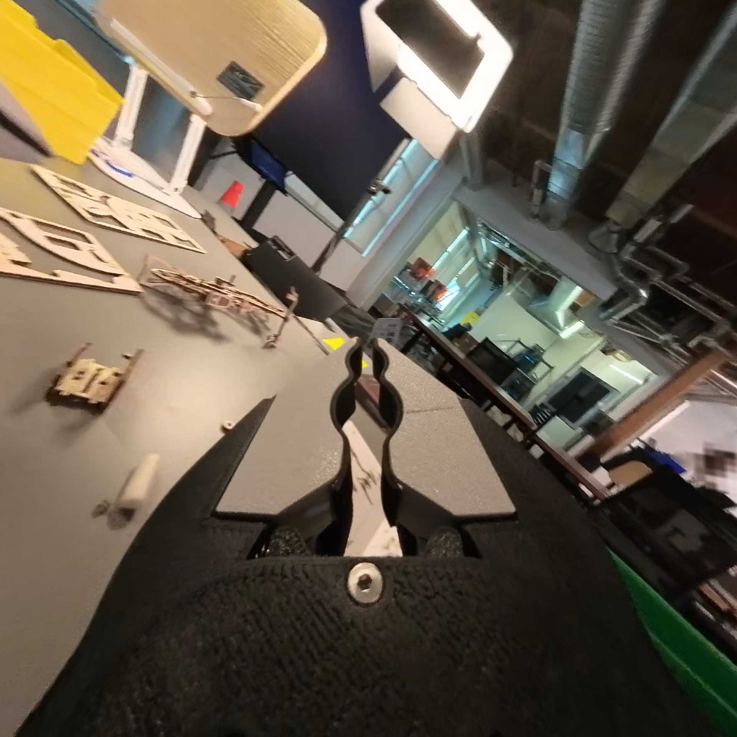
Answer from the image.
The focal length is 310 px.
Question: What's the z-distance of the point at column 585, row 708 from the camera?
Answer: around 3.8 centimeters

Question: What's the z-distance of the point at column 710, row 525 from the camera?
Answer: around 135.0 centimeters

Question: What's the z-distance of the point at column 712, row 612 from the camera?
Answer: around 222.2 centimeters

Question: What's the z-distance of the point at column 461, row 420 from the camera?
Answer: around 8.8 centimeters

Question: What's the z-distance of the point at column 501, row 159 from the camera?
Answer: around 464.4 centimeters

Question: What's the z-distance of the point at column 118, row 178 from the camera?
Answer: around 46.4 centimeters

